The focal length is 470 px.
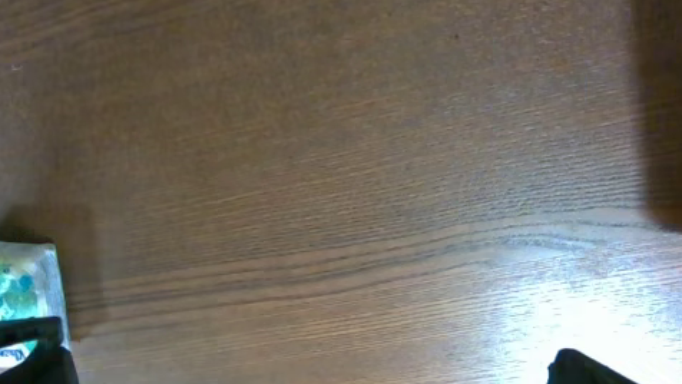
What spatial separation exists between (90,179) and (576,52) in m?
0.268

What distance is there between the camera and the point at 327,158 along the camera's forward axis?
0.832ft

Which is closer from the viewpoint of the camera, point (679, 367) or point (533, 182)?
point (533, 182)

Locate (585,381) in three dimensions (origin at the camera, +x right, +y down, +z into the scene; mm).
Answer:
(43, 34, 84)

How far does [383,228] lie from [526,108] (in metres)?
0.097

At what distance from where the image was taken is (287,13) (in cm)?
23.5

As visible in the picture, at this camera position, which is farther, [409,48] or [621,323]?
[621,323]

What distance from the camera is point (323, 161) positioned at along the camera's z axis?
25.4 centimetres

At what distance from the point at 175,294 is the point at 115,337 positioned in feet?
0.175

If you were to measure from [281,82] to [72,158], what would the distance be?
12.8 centimetres

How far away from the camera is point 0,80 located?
0.244 m

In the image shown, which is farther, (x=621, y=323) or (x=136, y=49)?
(x=621, y=323)

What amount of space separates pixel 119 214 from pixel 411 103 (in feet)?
0.580

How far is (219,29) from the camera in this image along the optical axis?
0.238m

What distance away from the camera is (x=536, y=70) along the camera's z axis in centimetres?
24.1

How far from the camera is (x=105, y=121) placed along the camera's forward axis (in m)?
0.249

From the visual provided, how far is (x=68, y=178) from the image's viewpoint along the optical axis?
0.845 ft

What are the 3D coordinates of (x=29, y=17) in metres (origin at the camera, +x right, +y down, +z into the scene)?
(-0.166, -0.093, 0.236)

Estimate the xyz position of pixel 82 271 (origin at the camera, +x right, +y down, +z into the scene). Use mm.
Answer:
(-159, 49, 272)

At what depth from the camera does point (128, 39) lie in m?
0.239

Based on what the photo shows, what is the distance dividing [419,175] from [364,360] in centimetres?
11.9
